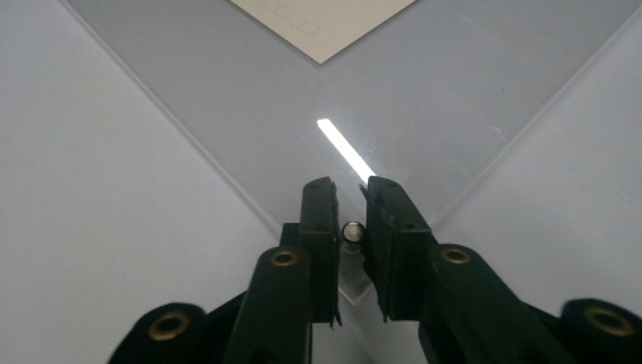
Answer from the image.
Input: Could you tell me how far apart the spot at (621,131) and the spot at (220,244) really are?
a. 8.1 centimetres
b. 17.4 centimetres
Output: b
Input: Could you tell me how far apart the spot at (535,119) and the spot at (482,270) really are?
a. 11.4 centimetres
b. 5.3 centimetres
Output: a
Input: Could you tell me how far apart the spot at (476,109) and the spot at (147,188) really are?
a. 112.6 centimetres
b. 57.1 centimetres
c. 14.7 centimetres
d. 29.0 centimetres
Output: c
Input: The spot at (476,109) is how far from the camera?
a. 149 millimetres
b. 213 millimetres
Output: a
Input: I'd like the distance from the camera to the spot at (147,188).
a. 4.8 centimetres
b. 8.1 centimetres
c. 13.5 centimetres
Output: c
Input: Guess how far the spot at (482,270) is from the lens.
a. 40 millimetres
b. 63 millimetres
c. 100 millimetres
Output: b
